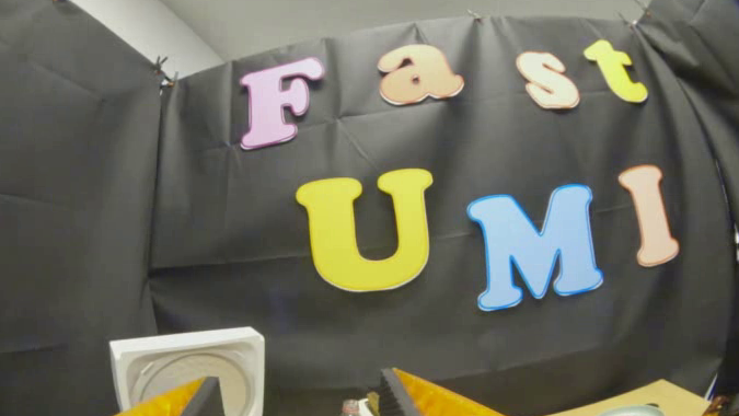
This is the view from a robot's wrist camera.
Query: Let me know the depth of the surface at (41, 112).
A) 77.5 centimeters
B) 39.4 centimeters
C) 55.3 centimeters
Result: C
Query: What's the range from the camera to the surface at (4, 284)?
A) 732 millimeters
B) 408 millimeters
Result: B
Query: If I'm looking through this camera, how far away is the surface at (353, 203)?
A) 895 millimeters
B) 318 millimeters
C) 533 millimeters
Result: A
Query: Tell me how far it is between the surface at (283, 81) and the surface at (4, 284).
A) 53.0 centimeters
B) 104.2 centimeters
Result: B
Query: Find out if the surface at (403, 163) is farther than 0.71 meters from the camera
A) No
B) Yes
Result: B
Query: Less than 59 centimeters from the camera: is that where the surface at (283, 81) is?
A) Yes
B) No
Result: B
